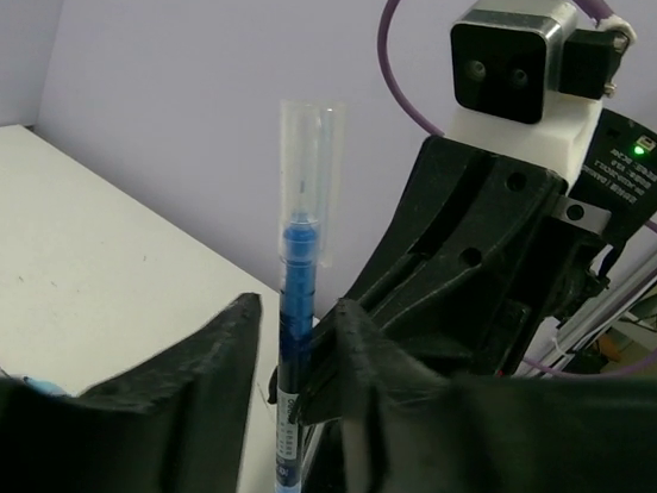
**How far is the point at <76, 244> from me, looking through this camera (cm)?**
65.3 cm

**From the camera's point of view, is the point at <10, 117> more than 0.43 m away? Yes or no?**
Yes

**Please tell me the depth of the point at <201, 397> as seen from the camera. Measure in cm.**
7.3 cm

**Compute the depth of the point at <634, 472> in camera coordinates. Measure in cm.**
3.1 cm

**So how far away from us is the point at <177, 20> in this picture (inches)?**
28.9 in

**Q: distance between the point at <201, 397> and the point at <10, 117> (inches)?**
37.0 in

